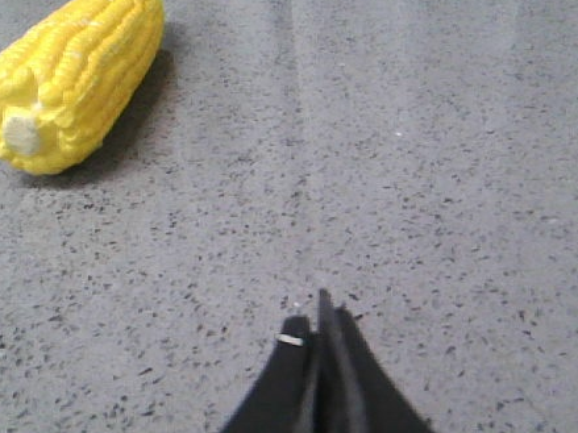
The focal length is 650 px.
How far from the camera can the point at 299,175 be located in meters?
0.256

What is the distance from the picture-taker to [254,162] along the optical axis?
26.7 centimetres

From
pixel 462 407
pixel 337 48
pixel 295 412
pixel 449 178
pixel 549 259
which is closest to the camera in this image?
pixel 295 412

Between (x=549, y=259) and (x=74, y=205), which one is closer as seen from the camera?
(x=549, y=259)

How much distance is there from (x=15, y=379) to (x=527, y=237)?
162 mm

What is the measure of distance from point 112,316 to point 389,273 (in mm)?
87

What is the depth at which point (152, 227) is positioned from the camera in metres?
0.238

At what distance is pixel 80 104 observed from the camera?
0.815 feet

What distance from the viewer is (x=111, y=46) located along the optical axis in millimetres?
279

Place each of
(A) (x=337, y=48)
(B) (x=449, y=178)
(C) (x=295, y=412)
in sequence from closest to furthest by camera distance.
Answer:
(C) (x=295, y=412)
(B) (x=449, y=178)
(A) (x=337, y=48)

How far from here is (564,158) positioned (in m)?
0.249

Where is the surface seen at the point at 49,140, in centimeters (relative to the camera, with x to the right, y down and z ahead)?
(-9.1, -2.9, 25.0)

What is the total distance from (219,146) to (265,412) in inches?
8.15

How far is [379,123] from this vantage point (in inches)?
11.22

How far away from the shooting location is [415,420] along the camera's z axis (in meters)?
0.080

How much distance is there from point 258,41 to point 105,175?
148 millimetres

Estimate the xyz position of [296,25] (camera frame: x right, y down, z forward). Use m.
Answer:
(0.005, -0.116, 0.390)

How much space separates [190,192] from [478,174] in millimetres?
111

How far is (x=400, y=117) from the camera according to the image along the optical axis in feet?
0.940

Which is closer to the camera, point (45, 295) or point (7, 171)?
point (45, 295)

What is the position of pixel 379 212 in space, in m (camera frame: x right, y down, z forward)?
(0.033, -0.001, 0.232)

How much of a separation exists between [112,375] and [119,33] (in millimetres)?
167

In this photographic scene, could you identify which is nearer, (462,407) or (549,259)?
(462,407)
